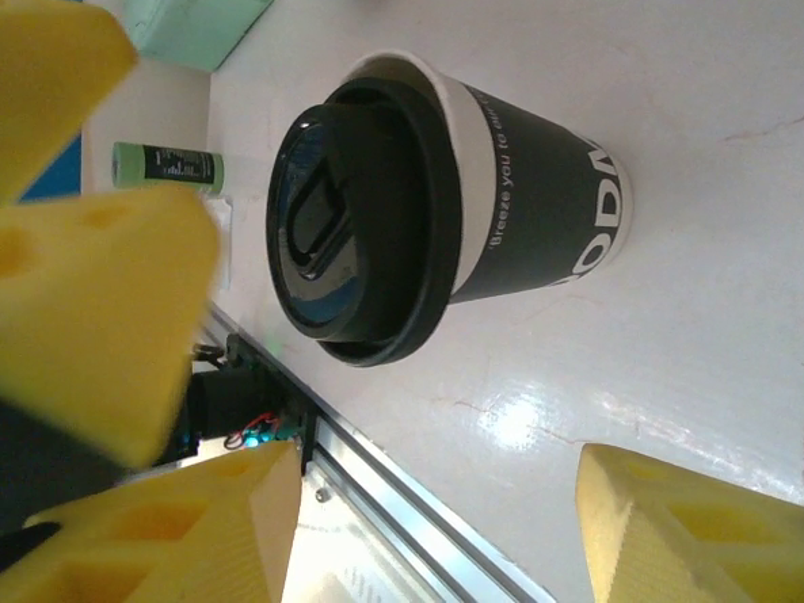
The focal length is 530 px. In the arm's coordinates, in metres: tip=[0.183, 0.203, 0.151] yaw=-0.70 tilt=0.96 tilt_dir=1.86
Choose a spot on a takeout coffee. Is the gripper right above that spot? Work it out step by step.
Takeout coffee: at (449, 212)
Where the gripper would land: (751, 377)
Offset right in the picture: about -0.030 m
Offset up in the picture: about 0.051 m
Picture right, in the arm's axes = (cos(yaw), sin(yaw)) = (cos(-0.70), sin(-0.70)) = (0.765, -0.644)
Picture up, in the arm's axes = (-sin(yaw), cos(yaw)) = (0.644, 0.765)
Move = offset right * picture right + offset up * picture up = -0.030 * (0.765, -0.644) + 0.051 * (0.644, 0.765) = (0.010, 0.058) m
Target = tip + move = (0.183, 0.203) + (0.010, 0.058) = (0.193, 0.261) m
Length of the move = sqrt(0.010^2 + 0.058^2) = 0.059 m
Lined up (within 0.02 m)? 0.059 >= 0.02, so no
